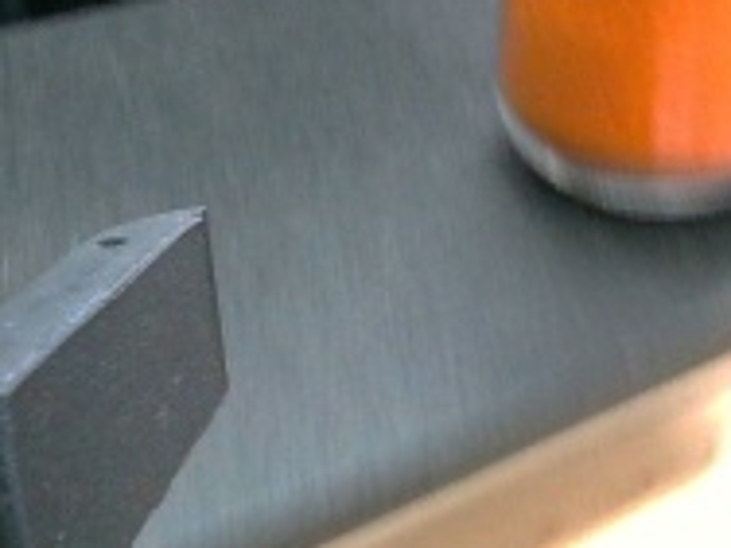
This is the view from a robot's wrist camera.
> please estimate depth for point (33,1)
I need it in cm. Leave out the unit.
197.7
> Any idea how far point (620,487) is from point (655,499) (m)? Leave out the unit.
0.014
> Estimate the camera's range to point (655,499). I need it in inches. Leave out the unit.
12.9
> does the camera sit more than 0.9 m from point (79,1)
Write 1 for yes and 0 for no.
1
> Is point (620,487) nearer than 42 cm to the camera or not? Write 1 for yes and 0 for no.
1
